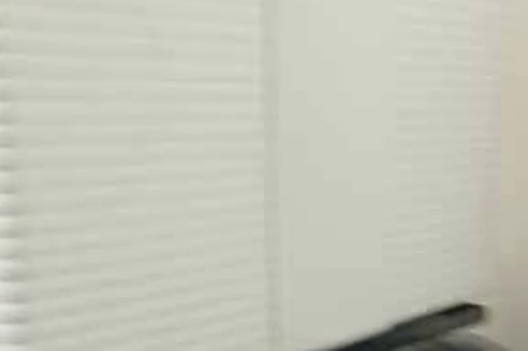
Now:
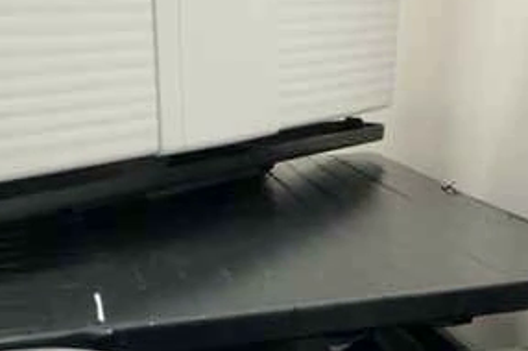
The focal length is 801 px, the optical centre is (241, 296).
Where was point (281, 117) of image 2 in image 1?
[387, 313]
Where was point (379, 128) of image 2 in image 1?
[482, 313]
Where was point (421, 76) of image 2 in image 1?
[522, 257]
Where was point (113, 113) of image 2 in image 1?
[231, 327]
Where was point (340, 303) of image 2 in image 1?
out of view
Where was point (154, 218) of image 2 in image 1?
out of view
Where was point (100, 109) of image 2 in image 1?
[219, 325]
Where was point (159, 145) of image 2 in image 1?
out of view
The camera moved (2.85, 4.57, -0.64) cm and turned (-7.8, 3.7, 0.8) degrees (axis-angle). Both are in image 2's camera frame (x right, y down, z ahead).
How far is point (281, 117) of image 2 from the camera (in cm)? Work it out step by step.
In image 1: (387, 313)
Lens distortion: small
With the camera's turn undone = (387, 313) rotated by (7.8, -3.7, -0.8) degrees = (334, 202)
Shift in y = 202 − 117 = 85 px
Pixels from centre = 202 − 296 = -94 px
Depth = (focal length × move down − pixels from centre × move ahead) / shift = (801 × 4.57 − (-94) × (-0.64)) / 85 = (3660.57 − 60.16) / 85 = 3600.41 / 85 = 42.4 cm
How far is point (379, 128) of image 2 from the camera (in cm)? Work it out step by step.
In image 1: (482, 313)
Lens distortion: small
With the camera's turn undone = (482, 313) rotated by (7.8, -3.7, -0.8) degrees = (427, 201)
Shift in y = 201 − 128 = 73 px
Pixels from centre = 201 − 296 = -95 px
Depth = (focal length × move down − pixels from centre × move ahead) / shift = (801 × 4.57 − (-95) × (-0.64)) / 73 = (3660.57 − 60.8) / 73 = 3599.77 / 73 = 49.3 cm
